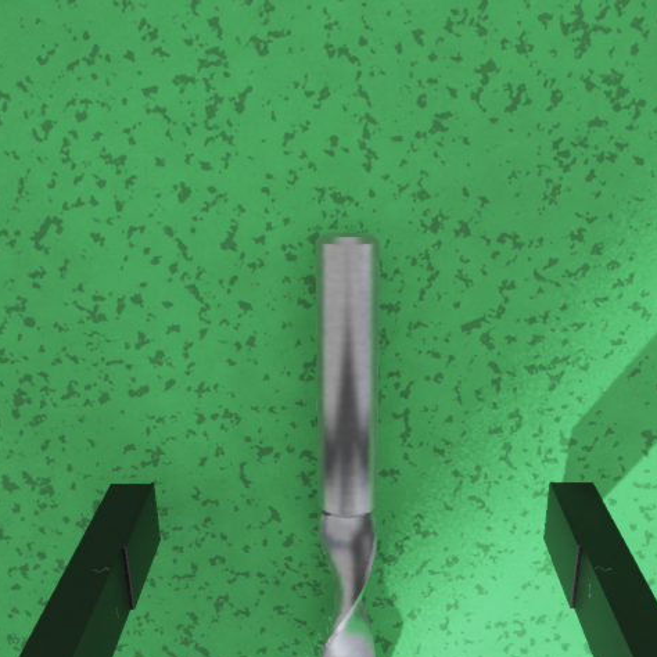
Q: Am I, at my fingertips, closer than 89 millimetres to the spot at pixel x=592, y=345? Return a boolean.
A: True
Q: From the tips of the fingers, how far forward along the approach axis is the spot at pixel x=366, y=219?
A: About 1.4 centimetres, forward only.
